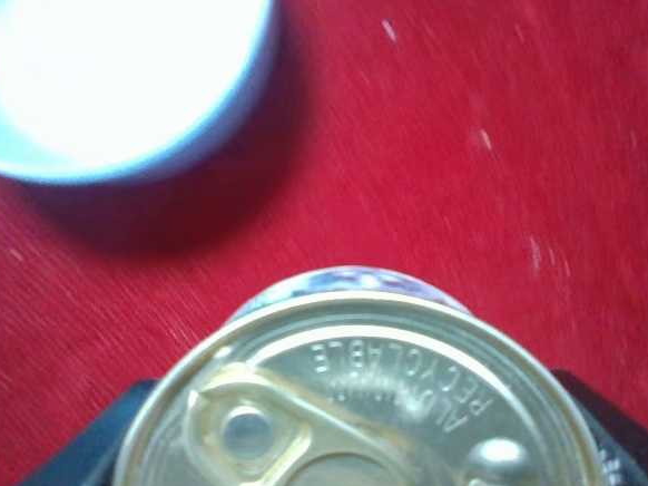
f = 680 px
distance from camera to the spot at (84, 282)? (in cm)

23 centimetres

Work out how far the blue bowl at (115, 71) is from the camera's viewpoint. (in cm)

23 centimetres

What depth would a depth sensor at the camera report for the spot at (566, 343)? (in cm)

23 centimetres

